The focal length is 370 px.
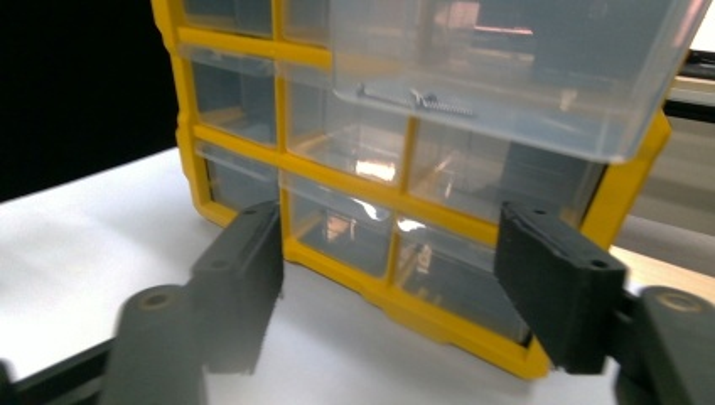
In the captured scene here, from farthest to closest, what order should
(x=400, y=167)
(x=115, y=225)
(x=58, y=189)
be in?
(x=58, y=189)
(x=115, y=225)
(x=400, y=167)

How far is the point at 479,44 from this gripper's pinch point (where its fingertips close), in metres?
0.134

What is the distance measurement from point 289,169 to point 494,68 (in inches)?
7.63

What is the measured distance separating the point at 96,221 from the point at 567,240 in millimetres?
492

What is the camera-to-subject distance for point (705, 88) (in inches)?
34.31

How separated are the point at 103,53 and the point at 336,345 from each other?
0.885 meters

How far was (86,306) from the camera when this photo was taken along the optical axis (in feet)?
1.035

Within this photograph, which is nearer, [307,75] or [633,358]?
[633,358]

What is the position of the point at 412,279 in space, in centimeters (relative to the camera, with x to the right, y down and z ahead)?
(4.8, 6.6, 31.5)

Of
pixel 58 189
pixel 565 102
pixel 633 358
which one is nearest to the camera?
pixel 633 358

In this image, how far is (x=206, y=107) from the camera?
37.1cm

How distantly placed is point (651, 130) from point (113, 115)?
1025mm

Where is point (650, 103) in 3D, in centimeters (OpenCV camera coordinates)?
(12.6, -4.2, 15.6)

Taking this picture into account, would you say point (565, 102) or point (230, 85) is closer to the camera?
point (565, 102)

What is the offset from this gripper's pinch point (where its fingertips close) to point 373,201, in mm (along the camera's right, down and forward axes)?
(4, -7, 176)

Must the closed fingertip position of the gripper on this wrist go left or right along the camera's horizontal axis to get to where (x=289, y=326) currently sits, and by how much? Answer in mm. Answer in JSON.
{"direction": "left", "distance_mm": 66}

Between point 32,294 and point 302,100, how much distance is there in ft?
0.970

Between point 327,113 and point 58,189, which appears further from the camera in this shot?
point 58,189

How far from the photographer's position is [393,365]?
0.284 meters

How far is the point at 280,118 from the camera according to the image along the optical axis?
316 millimetres

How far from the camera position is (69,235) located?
399 mm

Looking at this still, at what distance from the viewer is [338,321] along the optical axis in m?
0.317

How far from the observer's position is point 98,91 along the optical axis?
2.743 ft

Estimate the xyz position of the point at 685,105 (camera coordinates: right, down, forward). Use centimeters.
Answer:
(82.8, -24.3, 91.6)

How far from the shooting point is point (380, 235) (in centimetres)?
31.5

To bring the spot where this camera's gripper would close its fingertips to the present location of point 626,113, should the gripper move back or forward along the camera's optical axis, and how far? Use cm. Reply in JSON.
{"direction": "forward", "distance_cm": 5.0}

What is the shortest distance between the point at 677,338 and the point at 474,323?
255 mm
